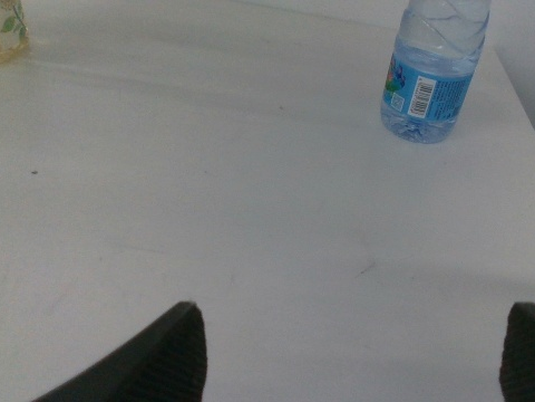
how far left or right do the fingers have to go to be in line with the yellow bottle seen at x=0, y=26 265 mm left.
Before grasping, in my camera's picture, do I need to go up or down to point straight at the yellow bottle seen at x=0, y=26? Up.
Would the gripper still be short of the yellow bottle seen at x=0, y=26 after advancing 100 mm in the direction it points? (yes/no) Yes.
